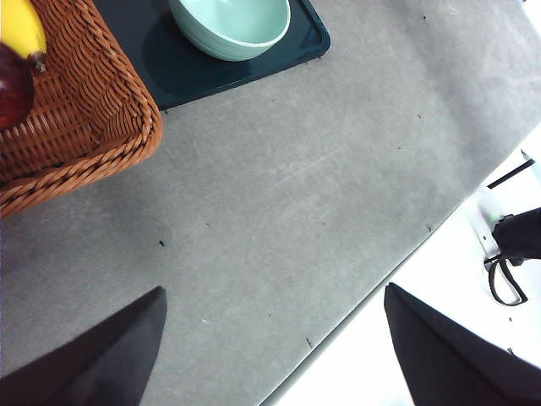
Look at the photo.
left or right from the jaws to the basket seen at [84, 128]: left
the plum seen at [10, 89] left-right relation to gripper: left
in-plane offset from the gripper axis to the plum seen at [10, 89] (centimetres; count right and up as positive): -17, 5
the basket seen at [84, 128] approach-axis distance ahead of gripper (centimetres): 20
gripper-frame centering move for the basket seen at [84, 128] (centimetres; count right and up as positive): -15, 2
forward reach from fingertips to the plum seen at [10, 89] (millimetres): 146
